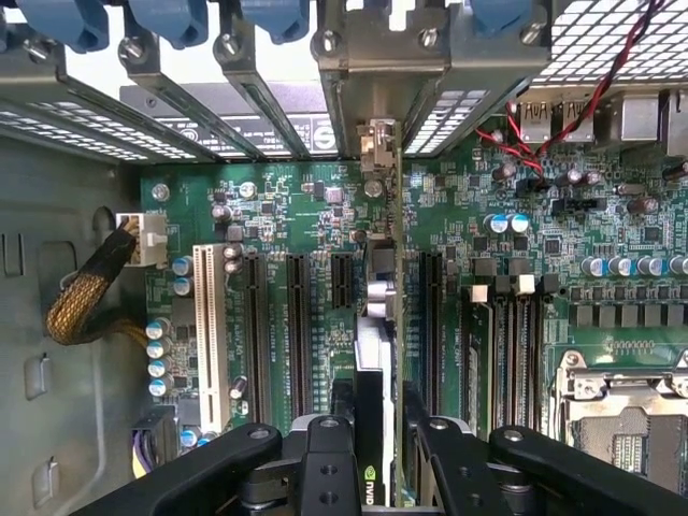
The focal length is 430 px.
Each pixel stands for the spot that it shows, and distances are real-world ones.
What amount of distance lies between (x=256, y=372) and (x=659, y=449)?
0.195 m

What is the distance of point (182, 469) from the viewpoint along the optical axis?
0.090 metres

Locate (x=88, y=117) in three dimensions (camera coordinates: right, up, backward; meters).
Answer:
(-0.071, 0.040, -0.117)

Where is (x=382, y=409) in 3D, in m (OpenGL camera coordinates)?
(0.012, -0.048, -0.139)

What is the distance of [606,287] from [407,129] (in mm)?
128

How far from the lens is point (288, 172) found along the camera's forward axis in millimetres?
196

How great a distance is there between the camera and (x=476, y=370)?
0.655 feet

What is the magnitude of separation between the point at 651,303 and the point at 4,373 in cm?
25.7

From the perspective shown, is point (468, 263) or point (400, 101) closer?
point (400, 101)

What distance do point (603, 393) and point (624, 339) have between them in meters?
0.028

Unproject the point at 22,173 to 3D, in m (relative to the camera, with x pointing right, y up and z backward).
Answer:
(-0.107, 0.030, -0.139)

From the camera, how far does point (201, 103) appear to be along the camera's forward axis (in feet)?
0.364

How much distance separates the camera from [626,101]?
0.164m

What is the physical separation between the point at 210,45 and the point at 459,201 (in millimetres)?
136

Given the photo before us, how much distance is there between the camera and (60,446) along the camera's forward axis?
155mm

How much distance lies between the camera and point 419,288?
0.197m

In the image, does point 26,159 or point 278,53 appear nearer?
point 278,53

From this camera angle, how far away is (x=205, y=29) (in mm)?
81

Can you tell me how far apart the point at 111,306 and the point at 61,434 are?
5.1cm

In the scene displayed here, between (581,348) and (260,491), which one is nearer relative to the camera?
(260,491)

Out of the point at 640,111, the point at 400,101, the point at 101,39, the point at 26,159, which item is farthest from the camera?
the point at 640,111

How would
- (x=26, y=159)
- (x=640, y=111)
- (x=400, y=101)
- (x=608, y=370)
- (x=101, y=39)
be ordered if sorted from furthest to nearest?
1. (x=608, y=370)
2. (x=640, y=111)
3. (x=26, y=159)
4. (x=400, y=101)
5. (x=101, y=39)

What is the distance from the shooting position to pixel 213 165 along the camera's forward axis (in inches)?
7.73
